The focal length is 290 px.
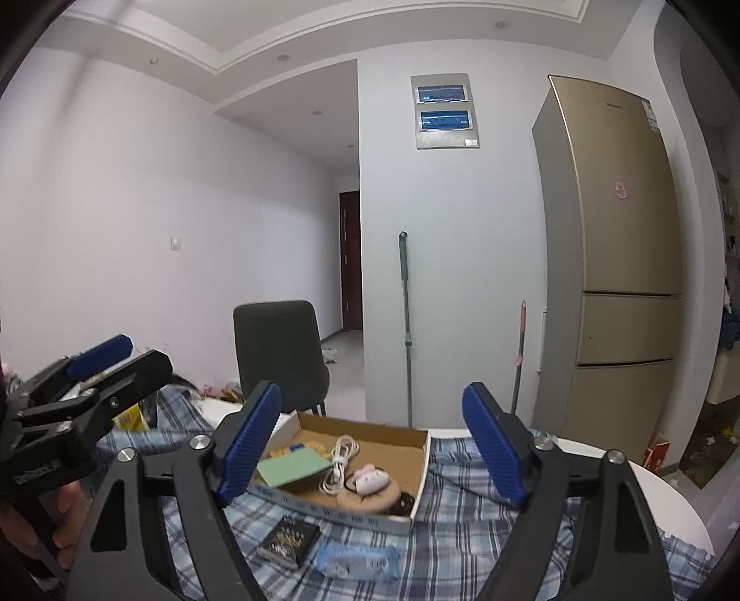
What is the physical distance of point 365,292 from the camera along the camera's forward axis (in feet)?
4.922

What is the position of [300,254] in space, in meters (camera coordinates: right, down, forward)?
(-0.802, -0.641, 3.245)

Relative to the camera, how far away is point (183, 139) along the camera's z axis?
4.820ft

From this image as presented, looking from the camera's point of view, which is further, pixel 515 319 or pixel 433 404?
pixel 433 404

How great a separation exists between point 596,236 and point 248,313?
4.310ft

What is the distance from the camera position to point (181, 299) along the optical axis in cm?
168.2

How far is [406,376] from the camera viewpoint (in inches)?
58.74

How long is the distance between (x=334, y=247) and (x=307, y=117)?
2.176m

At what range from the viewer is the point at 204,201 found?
1.805 metres

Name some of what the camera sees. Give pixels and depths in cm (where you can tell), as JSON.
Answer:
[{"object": "gold fridge", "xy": [614, 259]}, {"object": "dark chair", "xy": [280, 352], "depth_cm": 113.8}, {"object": "small dark booklet", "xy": [288, 538], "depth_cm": 22.5}, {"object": "light blue packet", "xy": [357, 561]}]

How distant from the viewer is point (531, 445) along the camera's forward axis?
0.080 metres

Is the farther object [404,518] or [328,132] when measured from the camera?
[328,132]

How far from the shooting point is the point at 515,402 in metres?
1.016

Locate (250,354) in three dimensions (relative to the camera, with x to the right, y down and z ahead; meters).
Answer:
(-0.496, 0.192, 1.119)

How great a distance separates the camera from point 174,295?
1.624 meters

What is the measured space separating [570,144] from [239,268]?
243.6 centimetres

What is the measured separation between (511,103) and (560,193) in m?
0.674

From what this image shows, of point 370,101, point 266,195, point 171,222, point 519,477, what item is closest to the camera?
point 519,477
